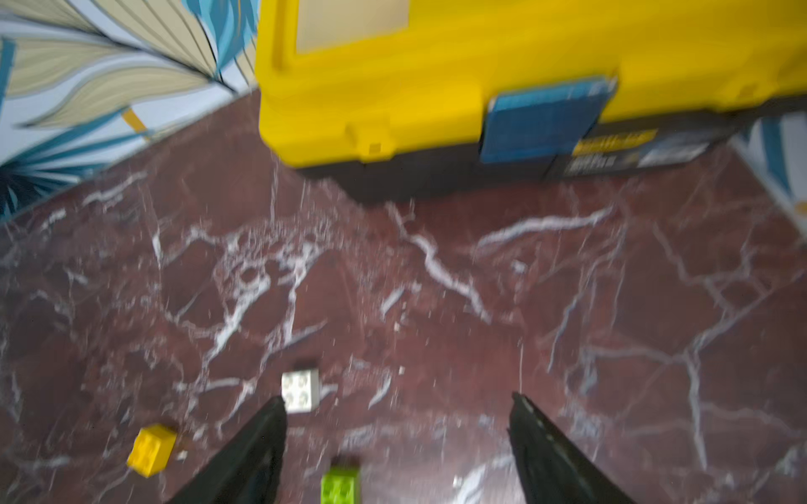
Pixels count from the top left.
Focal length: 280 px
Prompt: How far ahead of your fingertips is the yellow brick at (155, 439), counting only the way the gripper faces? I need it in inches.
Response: 4.9

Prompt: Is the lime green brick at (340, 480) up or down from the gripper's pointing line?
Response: down

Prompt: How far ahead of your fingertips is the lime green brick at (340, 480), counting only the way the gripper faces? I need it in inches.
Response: 3.2

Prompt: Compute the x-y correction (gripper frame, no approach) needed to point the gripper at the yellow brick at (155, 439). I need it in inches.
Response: left by 10.5, then down by 8.9

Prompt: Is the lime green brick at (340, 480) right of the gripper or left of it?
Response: left

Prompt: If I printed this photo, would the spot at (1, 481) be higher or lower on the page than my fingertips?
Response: lower

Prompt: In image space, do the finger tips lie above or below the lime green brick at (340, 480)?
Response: above

